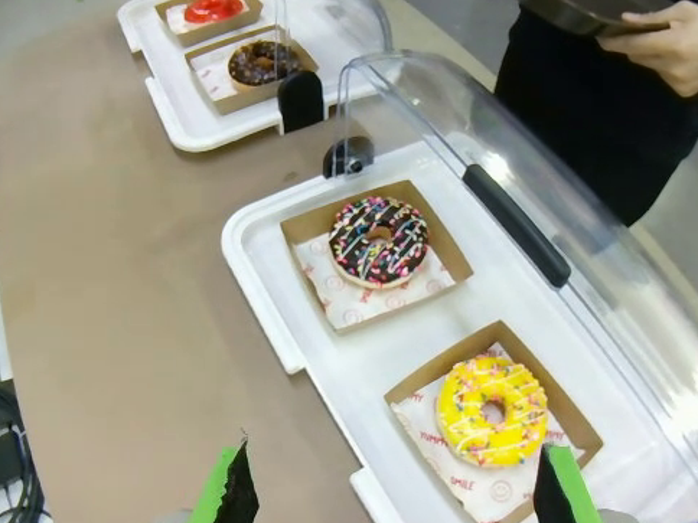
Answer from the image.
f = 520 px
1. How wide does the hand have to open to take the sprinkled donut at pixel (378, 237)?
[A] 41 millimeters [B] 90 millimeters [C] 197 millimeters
[B]
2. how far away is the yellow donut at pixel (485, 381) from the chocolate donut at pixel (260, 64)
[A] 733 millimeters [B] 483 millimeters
[B]
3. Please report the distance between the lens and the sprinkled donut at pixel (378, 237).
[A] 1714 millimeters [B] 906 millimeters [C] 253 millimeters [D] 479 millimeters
[D]
